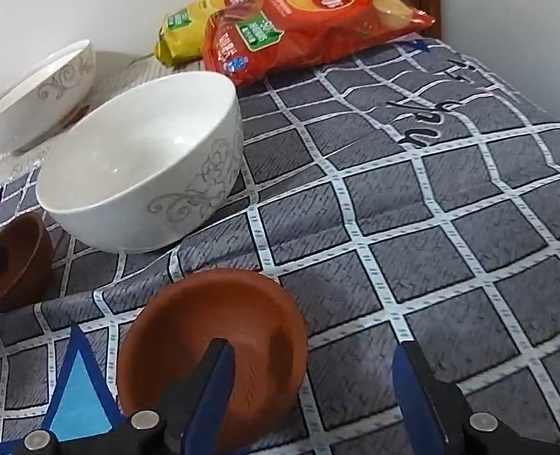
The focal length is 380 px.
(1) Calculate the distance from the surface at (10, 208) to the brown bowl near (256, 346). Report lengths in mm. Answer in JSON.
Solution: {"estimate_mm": 296}
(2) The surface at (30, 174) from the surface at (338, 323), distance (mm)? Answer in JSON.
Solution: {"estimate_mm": 330}
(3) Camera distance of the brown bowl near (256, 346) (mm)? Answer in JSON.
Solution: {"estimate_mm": 129}
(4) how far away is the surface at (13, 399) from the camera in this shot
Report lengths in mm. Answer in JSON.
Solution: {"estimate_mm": 153}
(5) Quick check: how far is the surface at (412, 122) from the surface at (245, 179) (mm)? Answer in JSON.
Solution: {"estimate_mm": 103}
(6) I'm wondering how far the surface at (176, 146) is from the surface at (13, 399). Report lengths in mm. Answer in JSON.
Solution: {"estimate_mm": 181}
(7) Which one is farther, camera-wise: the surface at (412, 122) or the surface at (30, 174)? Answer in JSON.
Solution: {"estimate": "surface at (30, 174)"}
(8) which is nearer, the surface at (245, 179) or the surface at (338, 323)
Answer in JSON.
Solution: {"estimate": "surface at (338, 323)"}
